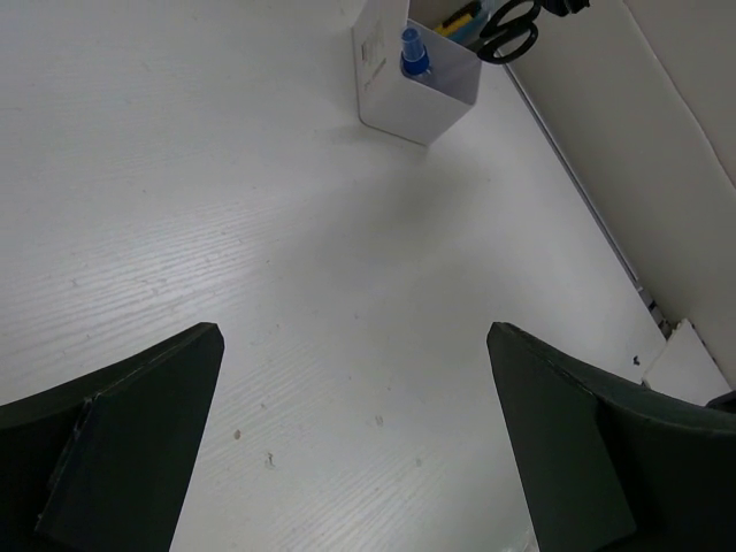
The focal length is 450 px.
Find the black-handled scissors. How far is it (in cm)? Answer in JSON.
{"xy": [497, 33], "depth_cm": 42.6}
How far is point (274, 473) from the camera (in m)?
0.290
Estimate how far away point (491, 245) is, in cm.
49.2
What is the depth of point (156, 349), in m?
0.115
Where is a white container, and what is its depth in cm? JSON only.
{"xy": [399, 106], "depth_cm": 43.2}
